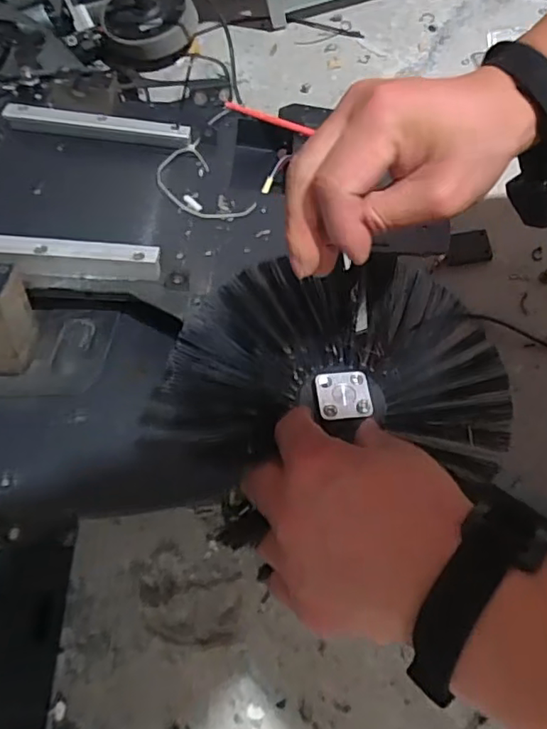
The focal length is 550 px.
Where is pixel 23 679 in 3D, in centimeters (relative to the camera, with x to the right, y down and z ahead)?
(-19.6, 25.1, 62.6)

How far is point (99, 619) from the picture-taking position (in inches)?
26.72

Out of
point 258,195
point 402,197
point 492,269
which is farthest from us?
point 492,269

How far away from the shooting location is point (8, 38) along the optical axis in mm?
808

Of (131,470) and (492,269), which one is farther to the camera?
(492,269)

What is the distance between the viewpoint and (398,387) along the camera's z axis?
0.404 metres

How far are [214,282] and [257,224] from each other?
0.089 m

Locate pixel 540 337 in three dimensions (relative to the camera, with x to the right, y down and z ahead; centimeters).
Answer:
(32.7, -3.6, 62.6)

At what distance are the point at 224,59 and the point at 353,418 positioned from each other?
76.7cm

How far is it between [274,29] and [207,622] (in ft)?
2.838

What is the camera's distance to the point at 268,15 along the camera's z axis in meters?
0.888

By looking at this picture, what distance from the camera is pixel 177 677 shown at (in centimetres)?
65.1

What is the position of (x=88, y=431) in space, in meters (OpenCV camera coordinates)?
(-0.130, 0.037, 0.496)

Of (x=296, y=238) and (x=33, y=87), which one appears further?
(x=33, y=87)

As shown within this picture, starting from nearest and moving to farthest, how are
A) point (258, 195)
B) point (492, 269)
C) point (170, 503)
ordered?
point (170, 503), point (258, 195), point (492, 269)

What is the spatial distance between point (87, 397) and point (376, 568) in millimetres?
314

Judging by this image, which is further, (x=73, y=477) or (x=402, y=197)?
(x=73, y=477)

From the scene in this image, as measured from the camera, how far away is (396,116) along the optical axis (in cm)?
23.2

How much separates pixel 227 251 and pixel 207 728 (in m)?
0.435

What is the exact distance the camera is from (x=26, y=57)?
79.2 centimetres

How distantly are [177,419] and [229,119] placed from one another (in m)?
0.403

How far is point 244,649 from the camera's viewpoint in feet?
2.017

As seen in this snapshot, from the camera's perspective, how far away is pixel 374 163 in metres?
0.240
